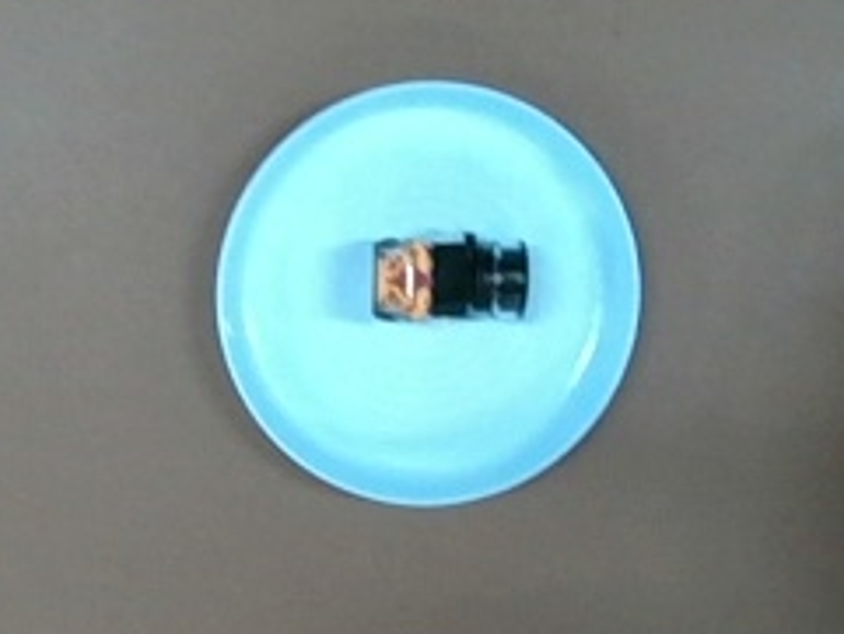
Operator: Judging by the image, how wide do you think the light blue plate is? Reply in plain English.
Robot: The light blue plate: about 19 centimetres.
